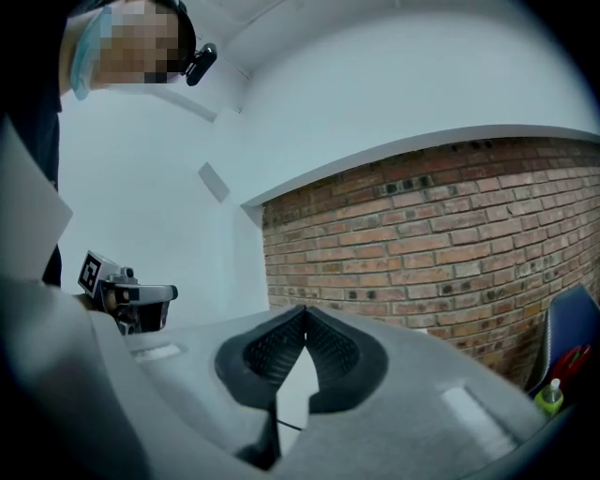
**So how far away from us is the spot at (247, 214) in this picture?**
About 83.0 cm

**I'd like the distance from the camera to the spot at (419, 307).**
About 41.0 cm

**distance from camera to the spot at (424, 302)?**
About 40.4 cm

